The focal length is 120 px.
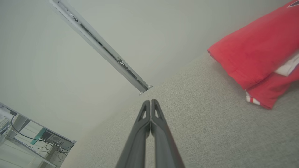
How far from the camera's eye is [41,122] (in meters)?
1.048

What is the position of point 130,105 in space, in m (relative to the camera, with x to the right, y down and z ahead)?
(-0.069, 0.049, 0.451)

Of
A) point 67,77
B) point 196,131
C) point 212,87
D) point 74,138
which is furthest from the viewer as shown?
point 74,138

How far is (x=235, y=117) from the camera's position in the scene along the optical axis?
16.4 cm

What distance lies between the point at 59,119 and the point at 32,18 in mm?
786

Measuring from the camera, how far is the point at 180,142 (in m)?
0.195

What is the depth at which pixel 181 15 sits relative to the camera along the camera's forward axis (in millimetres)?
532

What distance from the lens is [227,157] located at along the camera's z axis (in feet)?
0.459

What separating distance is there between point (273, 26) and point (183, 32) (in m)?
0.454

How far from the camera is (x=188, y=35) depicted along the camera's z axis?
1.908 ft

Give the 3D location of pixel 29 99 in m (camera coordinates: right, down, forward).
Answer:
(-0.932, 0.059, 0.877)

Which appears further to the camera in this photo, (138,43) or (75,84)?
(75,84)

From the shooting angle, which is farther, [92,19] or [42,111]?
[42,111]

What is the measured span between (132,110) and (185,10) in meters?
0.509

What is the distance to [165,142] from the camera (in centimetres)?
6.2

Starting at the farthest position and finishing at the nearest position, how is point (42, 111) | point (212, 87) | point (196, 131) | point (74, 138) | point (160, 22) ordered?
point (74, 138) > point (42, 111) > point (160, 22) > point (212, 87) > point (196, 131)

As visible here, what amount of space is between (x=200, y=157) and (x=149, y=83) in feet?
2.077

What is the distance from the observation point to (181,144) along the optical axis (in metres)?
0.190

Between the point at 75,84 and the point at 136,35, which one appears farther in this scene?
the point at 75,84

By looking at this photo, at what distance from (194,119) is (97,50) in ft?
2.082

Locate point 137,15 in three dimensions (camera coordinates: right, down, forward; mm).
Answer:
(-49, -367, 542)

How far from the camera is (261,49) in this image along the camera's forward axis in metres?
0.164

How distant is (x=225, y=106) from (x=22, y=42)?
38.70 inches
